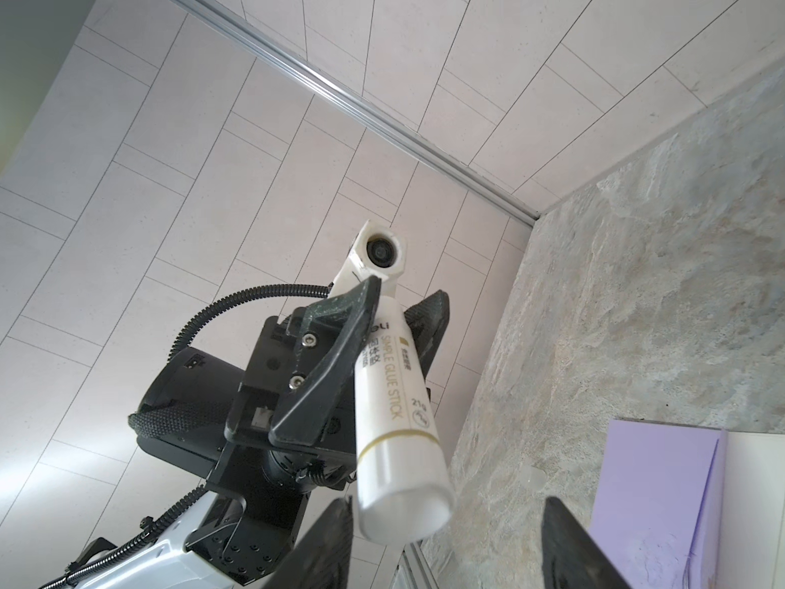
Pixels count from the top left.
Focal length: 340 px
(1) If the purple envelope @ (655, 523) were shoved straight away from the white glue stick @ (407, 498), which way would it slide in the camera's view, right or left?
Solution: Right
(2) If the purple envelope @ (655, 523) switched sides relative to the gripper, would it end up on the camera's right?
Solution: No
